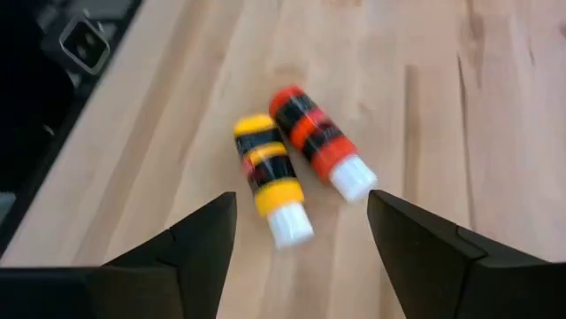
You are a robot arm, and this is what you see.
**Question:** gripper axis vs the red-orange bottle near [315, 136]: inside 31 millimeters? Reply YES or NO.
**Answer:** YES

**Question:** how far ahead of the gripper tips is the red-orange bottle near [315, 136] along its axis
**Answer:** 0.104 meters

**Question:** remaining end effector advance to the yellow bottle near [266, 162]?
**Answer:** 0.094 meters

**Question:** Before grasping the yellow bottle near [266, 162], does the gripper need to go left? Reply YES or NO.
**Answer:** YES

